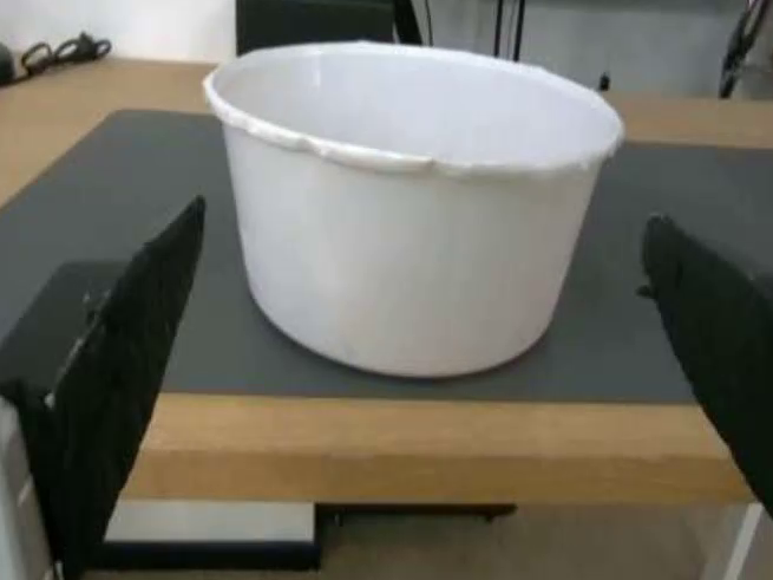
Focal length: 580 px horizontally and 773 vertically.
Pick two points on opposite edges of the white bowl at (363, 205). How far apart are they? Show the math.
True size ≈ 17.2 cm
Edge pixels: (233, 189), (578, 232)
Size in pixels = √((578 − 233)² + (232 − 189)²) = 348 px
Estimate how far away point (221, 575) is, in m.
1.139
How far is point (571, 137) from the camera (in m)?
0.342
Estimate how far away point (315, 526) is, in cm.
117.1
